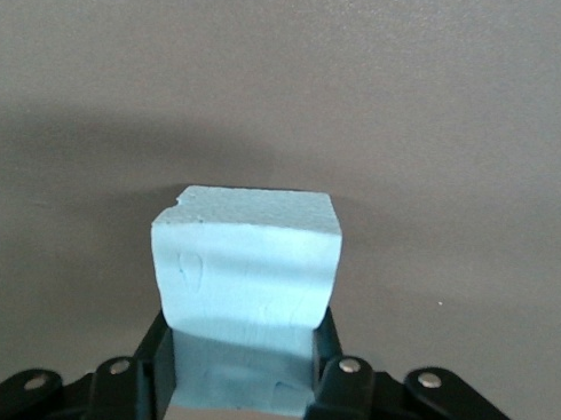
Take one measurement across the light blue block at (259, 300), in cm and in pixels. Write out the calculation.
Physical span ≈ 5.1 cm
Endpoints: (162, 296), (326, 304)
Apparent span = sqrt((326 - 162)^2 + (304 - 296)^2) = 164 px
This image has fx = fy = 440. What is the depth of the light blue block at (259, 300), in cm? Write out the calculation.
Distance = focal length * physical span / apparent span = 440 * 5.1 / 164 = 13.7 cm
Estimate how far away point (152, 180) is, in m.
0.20
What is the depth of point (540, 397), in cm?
25.0
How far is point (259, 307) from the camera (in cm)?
13.7
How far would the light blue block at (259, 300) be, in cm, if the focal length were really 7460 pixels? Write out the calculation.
Distance = focal length * physical span / apparent span = 7460 * 5.1 / 164 = 232.0 cm
